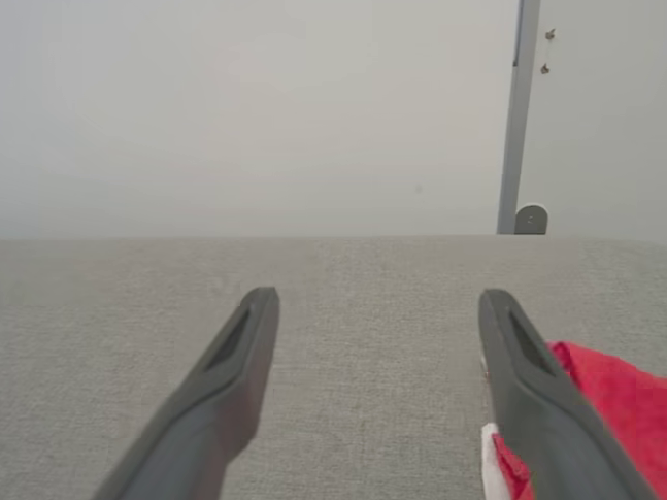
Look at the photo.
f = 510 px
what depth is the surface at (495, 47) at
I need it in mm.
About 509 millimetres
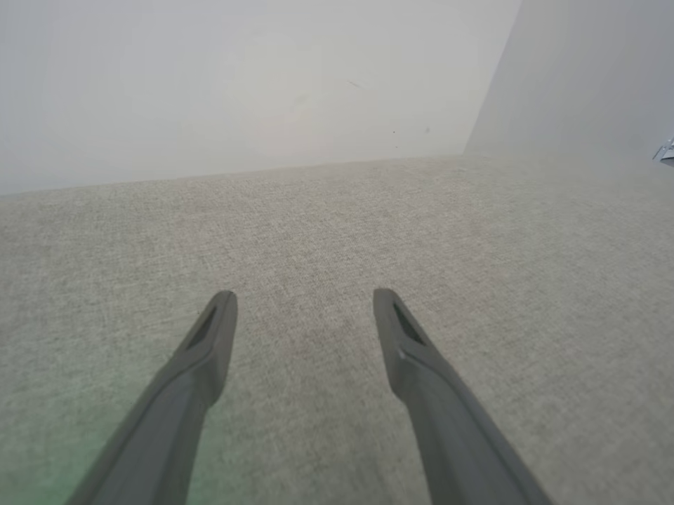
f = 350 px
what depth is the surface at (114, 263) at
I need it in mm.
About 142 millimetres
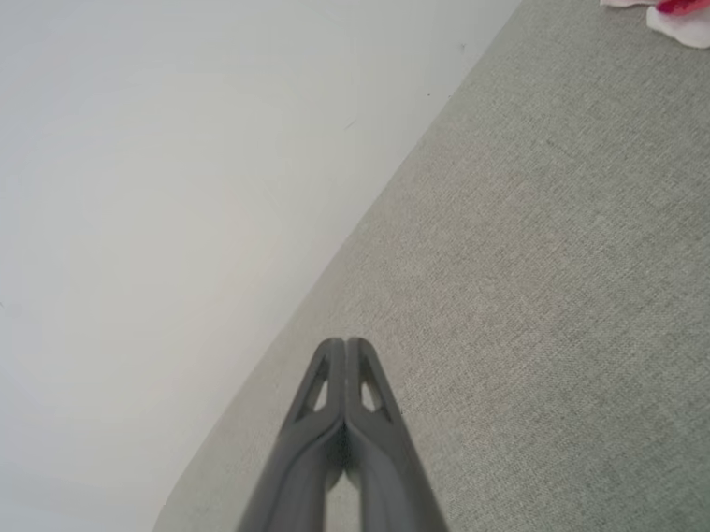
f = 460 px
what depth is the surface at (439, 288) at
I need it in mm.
About 262 millimetres
